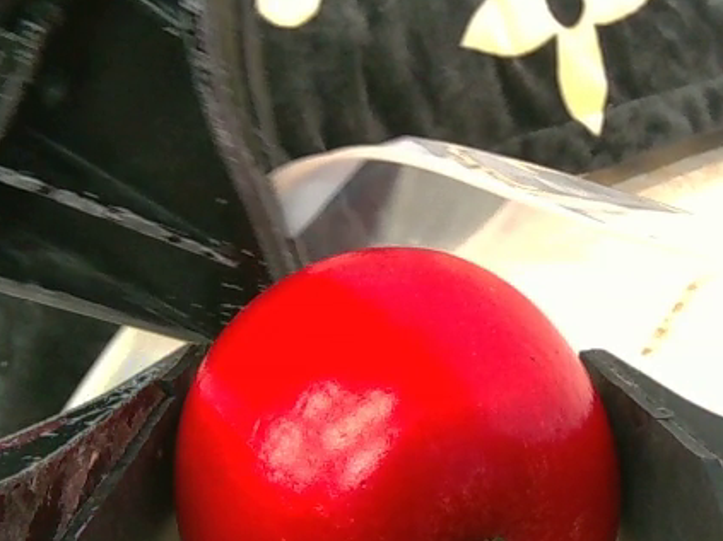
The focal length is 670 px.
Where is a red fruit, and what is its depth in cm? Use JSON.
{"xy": [399, 442], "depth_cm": 9.0}
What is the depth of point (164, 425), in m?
0.116
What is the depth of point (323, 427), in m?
0.092
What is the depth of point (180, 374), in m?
0.129
